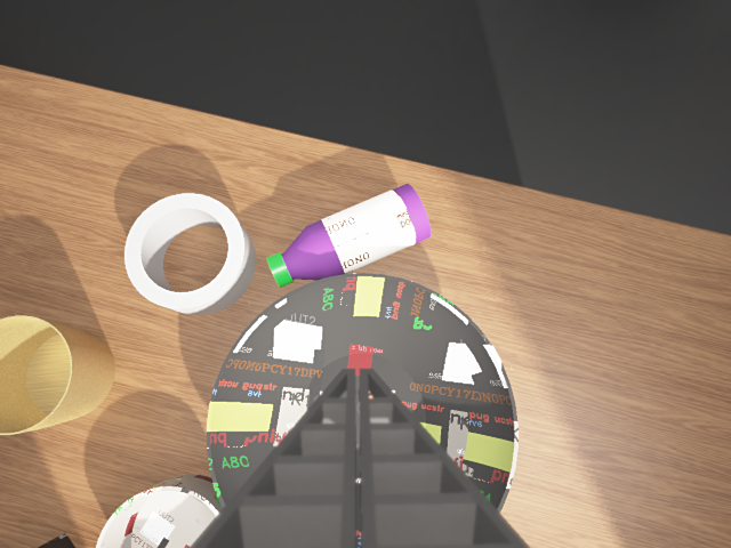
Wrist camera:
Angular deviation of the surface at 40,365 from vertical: 90 deg
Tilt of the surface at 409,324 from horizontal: 45 deg
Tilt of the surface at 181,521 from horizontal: 0 deg
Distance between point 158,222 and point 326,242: 15.3 cm
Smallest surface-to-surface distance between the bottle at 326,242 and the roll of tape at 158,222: 1.6 cm
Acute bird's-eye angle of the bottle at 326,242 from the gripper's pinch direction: 24 deg
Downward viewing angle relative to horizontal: 78 deg
